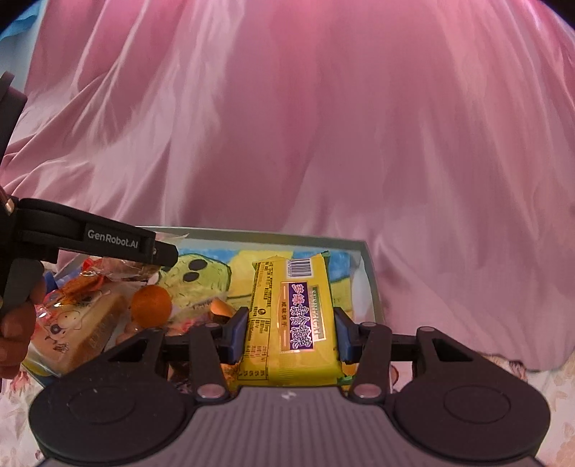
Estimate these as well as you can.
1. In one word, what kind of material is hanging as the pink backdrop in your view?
Cloth
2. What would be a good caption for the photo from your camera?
A gripper holds up a yellow packet by a bin of assorted items.
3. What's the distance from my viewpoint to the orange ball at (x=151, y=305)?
approx. 0.188 m
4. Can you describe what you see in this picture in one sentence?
My black gripper is holding a shiny yellow packet in front of an open bin filled with wrapped items and a round orange object, with a pink cloth behind it and a hand holding a black device on the left.
